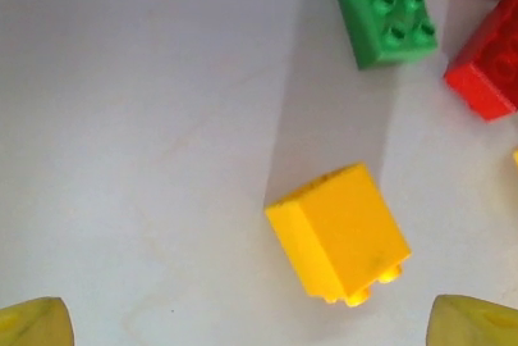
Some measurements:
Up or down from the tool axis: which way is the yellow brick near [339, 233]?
The gripper should go down.

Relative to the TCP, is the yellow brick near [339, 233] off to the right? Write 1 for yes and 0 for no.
1

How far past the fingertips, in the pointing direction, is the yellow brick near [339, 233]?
Around 7.2 centimeters to go.

